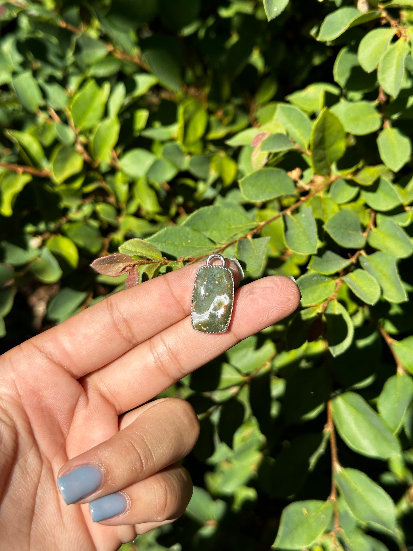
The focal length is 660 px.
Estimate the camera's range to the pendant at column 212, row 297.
It's about 22.0 cm away.

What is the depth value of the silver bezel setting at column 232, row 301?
Around 22.2 cm.

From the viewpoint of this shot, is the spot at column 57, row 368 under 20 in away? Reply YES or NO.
YES

